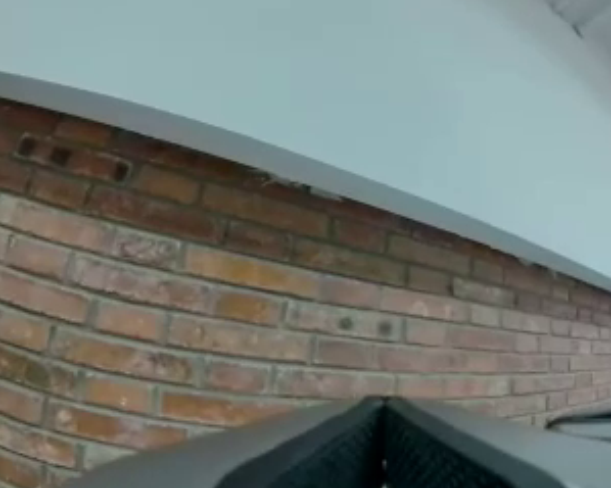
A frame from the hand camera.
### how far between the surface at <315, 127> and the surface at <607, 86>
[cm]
169.6 cm

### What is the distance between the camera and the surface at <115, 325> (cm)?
45.2 cm

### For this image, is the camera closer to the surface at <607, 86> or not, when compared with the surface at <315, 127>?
No

